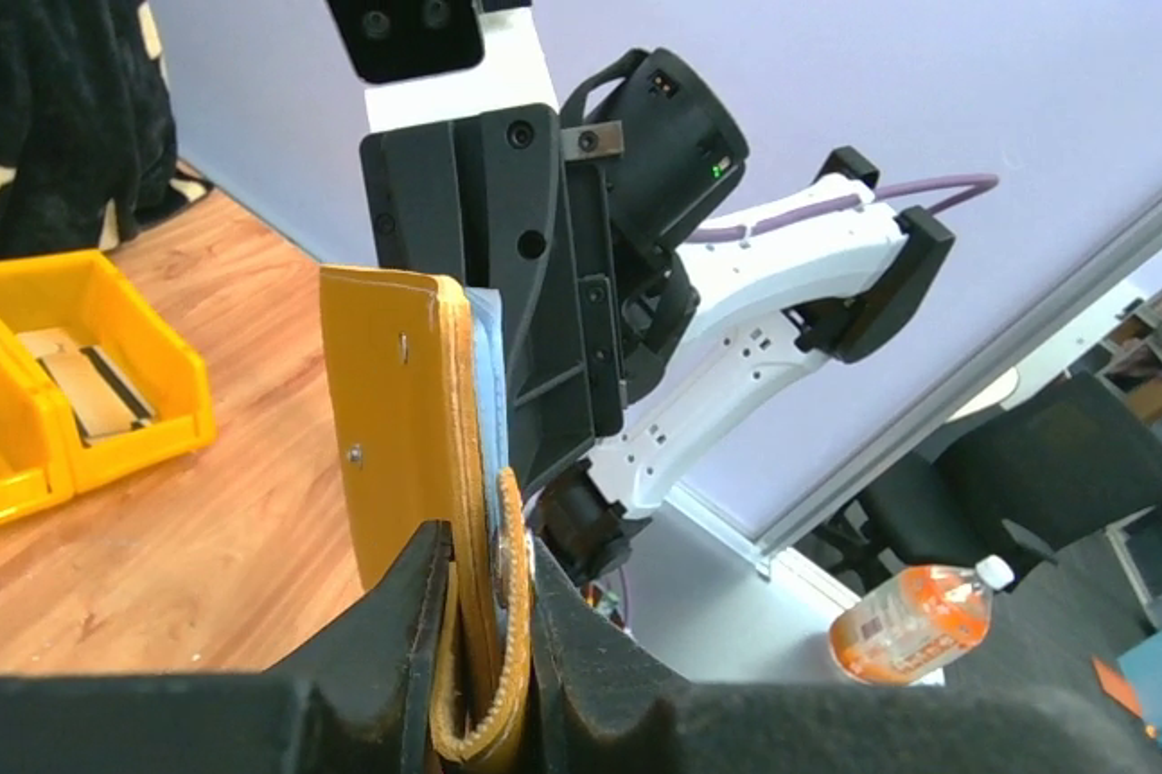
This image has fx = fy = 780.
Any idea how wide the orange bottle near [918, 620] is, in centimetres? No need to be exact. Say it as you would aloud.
eleven centimetres
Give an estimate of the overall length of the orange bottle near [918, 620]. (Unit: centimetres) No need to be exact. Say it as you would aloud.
twenty centimetres
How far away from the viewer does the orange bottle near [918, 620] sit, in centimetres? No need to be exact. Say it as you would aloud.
eighty-two centimetres
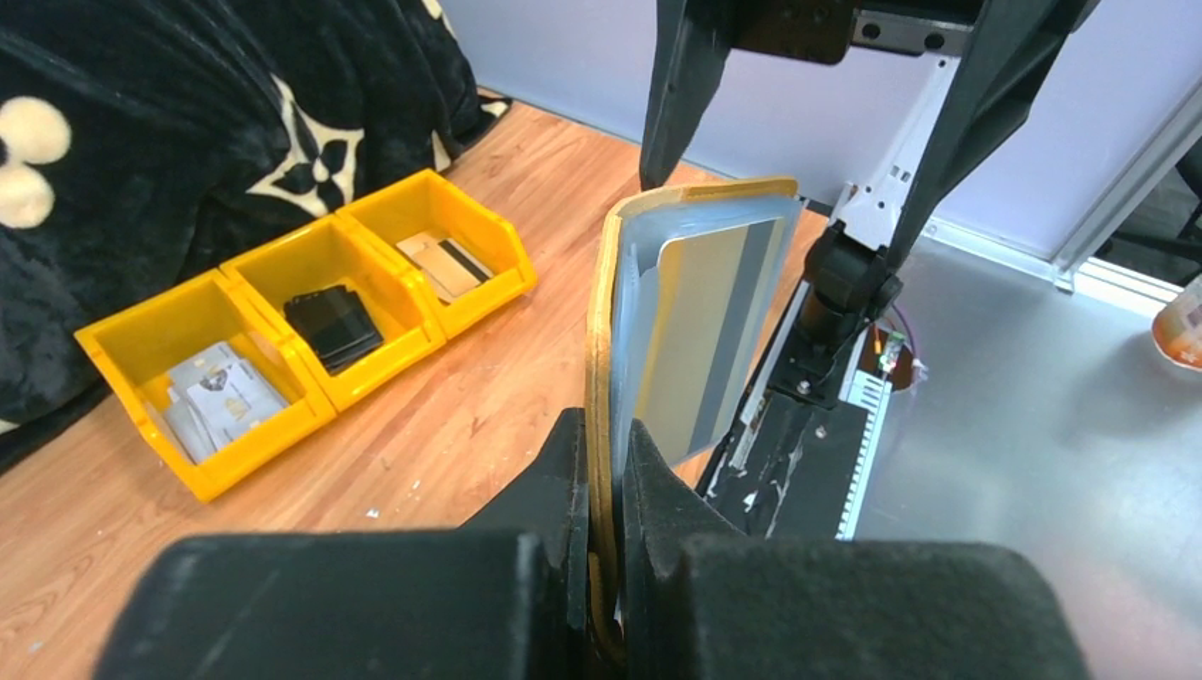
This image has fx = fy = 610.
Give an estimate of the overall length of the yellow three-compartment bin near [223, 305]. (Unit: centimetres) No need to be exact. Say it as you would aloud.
thirty-six centimetres
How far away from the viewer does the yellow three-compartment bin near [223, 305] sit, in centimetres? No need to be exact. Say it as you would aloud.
fifty-eight centimetres
